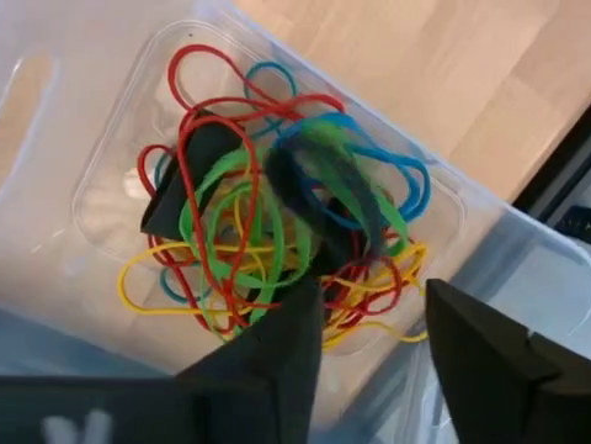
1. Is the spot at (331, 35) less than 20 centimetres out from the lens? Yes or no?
Yes.
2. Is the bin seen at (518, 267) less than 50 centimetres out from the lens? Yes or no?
Yes.
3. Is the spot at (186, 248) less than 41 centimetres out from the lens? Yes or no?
Yes.
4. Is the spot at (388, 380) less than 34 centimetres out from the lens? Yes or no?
Yes.
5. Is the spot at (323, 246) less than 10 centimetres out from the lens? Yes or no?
No.
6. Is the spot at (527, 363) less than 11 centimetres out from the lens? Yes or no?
Yes.
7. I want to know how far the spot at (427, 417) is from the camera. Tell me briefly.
Somewhere near 20.3 centimetres.
